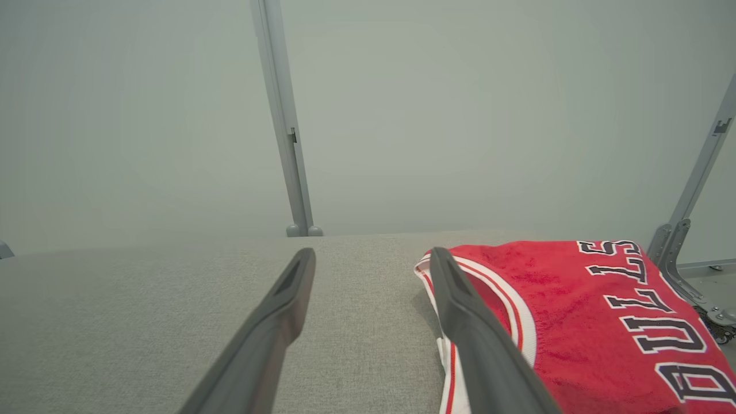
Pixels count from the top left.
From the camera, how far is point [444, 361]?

22.9 centimeters

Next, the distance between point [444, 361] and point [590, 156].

73.4 centimeters

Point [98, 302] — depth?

33.7 centimeters

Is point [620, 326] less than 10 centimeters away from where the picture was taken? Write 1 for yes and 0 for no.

0

